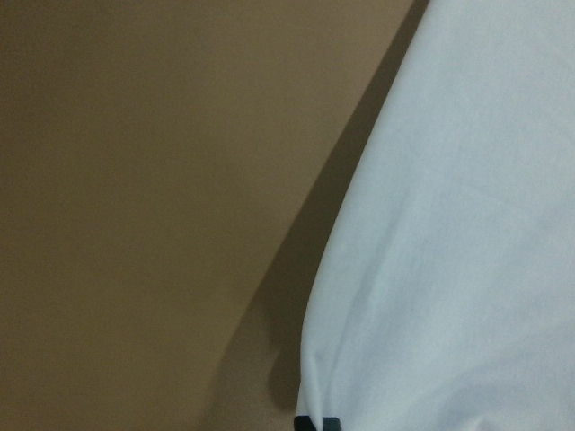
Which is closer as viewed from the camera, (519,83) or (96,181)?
(96,181)

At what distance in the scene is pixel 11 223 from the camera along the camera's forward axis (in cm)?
17.8

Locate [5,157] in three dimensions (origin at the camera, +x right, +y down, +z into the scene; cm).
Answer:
(-12.0, -2.6, 17.8)

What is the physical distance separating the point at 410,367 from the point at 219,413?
0.089m

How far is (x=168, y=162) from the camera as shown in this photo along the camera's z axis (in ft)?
0.609

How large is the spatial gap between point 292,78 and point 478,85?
0.296 ft

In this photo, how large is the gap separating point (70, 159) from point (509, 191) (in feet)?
0.669

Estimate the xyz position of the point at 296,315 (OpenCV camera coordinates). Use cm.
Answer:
(0.4, 4.5, 19.2)

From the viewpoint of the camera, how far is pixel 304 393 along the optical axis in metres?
0.163

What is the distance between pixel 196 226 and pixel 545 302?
17.6 cm

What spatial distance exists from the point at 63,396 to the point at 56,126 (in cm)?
11.7

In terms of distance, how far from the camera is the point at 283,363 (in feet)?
0.630

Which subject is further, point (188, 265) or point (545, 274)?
point (545, 274)

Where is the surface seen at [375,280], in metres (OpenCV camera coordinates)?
(0.040, 0.029, 0.194)

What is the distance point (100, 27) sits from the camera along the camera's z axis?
0.182 metres

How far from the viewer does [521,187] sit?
0.669 ft

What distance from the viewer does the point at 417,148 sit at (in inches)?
7.81

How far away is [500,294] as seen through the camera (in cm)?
20.7

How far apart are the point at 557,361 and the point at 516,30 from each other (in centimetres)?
16.7

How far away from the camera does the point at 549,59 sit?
206mm
